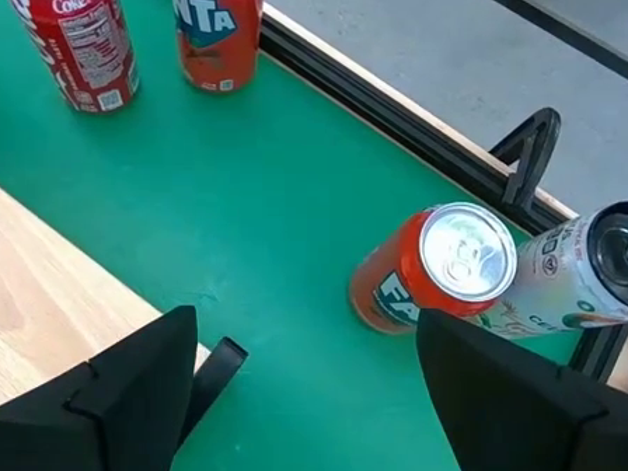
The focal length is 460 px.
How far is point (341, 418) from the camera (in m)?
0.33
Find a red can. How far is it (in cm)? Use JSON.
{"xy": [76, 28], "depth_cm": 28.1}
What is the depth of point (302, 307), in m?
0.35
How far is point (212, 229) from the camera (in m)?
0.36
